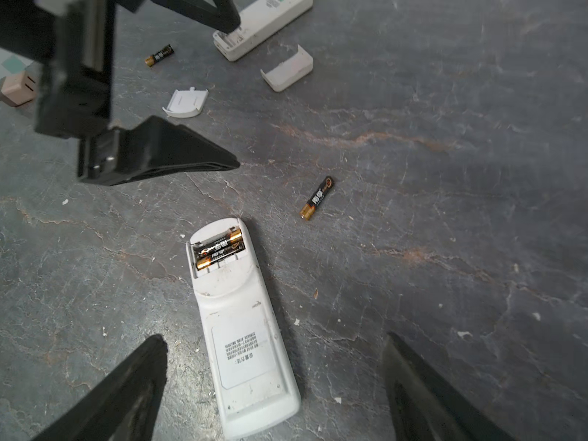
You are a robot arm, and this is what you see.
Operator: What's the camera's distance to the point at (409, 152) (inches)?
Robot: 9.2in
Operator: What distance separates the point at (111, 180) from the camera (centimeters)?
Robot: 11.6cm
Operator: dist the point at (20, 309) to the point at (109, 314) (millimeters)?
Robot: 108mm
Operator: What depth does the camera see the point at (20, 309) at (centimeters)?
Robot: 23.3cm
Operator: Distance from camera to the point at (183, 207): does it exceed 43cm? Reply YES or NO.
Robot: NO
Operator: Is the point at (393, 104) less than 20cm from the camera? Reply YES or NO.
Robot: NO
